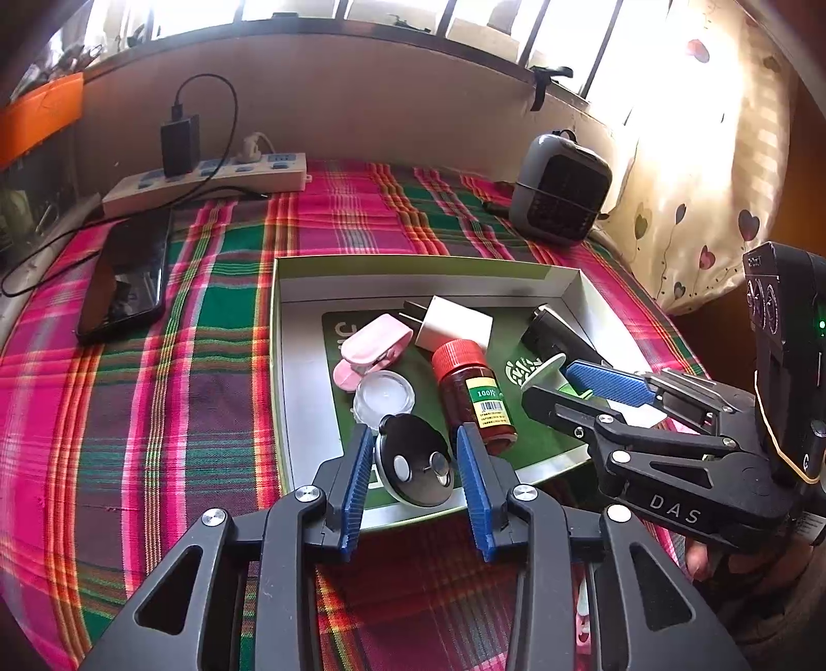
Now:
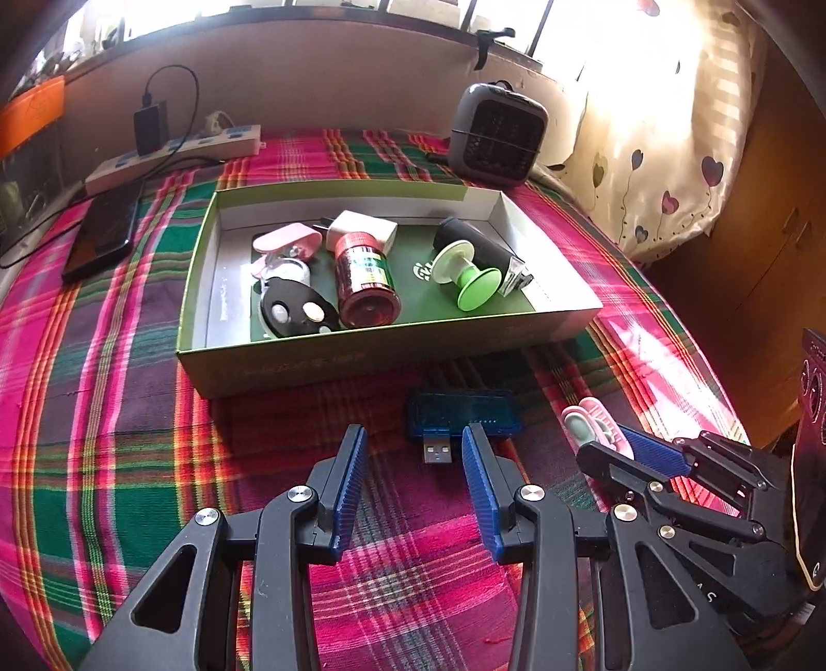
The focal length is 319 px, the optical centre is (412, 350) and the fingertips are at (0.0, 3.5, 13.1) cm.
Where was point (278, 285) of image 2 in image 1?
[394, 428]
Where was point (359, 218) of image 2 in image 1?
[451, 309]
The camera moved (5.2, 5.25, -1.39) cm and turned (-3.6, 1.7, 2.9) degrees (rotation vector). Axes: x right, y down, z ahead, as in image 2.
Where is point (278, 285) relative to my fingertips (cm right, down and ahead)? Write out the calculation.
Match in image 1: (394, 428)
Lens distortion: small
With the camera's turn undone = (394, 428) rotated by (3.6, -1.7, -2.9) degrees = (388, 408)
Parallax in y = 408 - 285 = 123 px
Pixels from centre = 408 - 350 = 58 px
Depth = (focal length · move down - pixels from centre · move ahead) / parallax = (319 · 5.25 - 58 · (-1.39)) / 123 = (1674.75 - (-80.62)) / 123 = 1755.37 / 123 = 14.3 cm
Right of the camera ≈ -6.5 cm
Down from the camera ≈ -3.2 cm
Offset = (right, down, depth) - fingertips = (-6.5, -3.2, 14.3) - (0.0, 3.5, 13.1) = (-6.5, -6.7, 1.2) cm
If I closed now, would that point be between the fingertips? no
